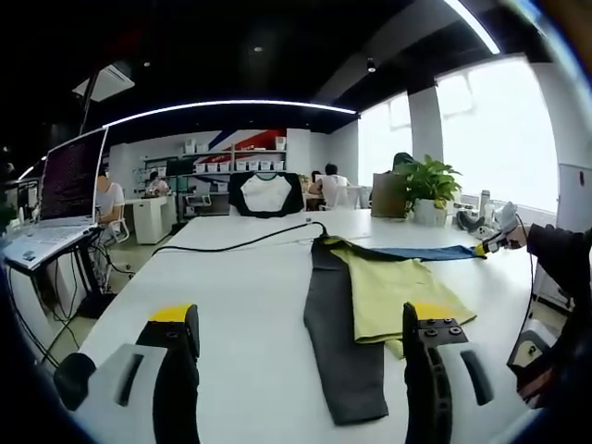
Given the dark sleeve at (x=340, y=341) and point (x=220, y=110), return the one farther from the camera.
1) the dark sleeve at (x=340, y=341)
2) point (x=220, y=110)

2

I want the one farther from the camera, point (x=244, y=142) or point (x=394, y=176).
1) point (x=244, y=142)
2) point (x=394, y=176)

1

What distance separates point (x=162, y=106) from the camera?
1) 4.8 metres
2) 2.9 metres
3) 7.9 metres

2

depth from camera for point (x=350, y=140)
1) 1.5 metres
2) 2.6 metres
3) 0.9 metres
4) 4.5 metres

4

Estimate depth: point (x=269, y=92).
1) 2.0 metres
2) 3.3 metres

2

